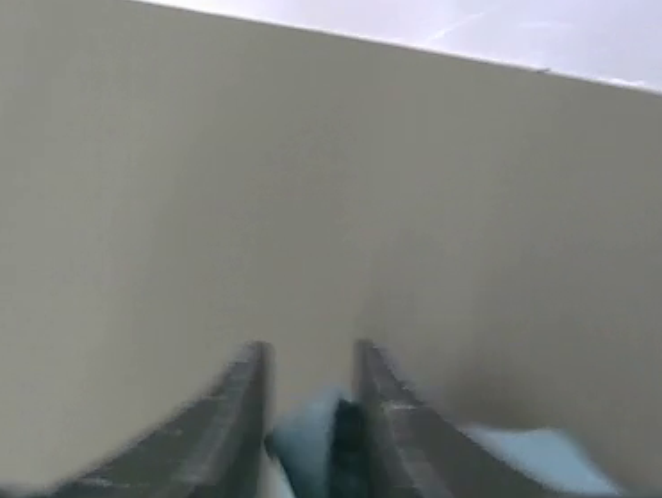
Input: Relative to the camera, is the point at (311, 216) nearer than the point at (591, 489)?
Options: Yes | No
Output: No
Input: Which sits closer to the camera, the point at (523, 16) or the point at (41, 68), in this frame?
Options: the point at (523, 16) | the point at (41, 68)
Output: the point at (523, 16)
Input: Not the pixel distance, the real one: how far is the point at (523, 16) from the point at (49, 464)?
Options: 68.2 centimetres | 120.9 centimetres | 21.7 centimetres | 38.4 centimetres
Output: 21.7 centimetres
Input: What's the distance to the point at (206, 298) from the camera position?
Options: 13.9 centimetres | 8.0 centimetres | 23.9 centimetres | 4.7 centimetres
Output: 23.9 centimetres
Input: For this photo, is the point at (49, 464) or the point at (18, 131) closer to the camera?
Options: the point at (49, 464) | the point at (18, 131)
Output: the point at (49, 464)
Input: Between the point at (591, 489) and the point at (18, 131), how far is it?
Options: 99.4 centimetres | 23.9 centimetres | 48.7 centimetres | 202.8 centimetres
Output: 23.9 centimetres
